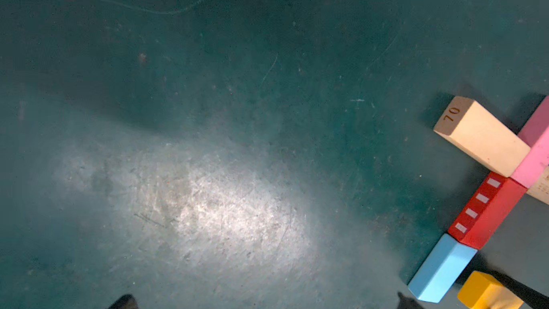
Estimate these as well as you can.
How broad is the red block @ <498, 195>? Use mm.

Approximately 29 millimeters.

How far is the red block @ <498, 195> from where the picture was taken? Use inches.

Looks like 7.8 inches.

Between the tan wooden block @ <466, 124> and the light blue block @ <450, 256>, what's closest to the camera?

Closer: the tan wooden block

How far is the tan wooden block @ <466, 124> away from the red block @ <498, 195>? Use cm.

About 7.2 centimeters apart.

